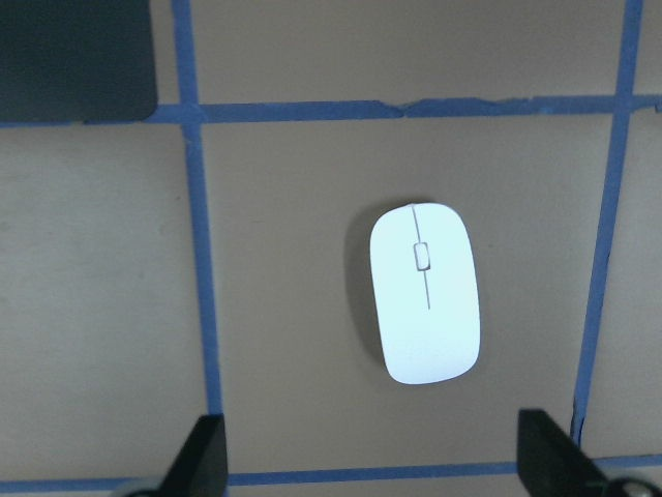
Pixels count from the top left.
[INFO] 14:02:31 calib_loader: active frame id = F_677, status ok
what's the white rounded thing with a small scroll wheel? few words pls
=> a computer mouse
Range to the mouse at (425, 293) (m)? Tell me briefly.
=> About 0.281 m.
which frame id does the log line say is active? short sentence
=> The active frame id is F_677.
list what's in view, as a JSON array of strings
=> ["white computer mouse", "blue tape lines", "black flat object with a rounded corner", "dark gripper fingers", "grey-brown surface"]
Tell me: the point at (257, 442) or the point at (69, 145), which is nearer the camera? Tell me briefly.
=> Looks like the point at (69, 145).
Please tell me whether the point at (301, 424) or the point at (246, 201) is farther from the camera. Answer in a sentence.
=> The point at (301, 424) is farther.
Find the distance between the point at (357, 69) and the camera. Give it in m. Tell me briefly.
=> About 0.258 m.
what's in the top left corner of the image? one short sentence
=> It's a flat black object with a rounded corner, only partly in view.
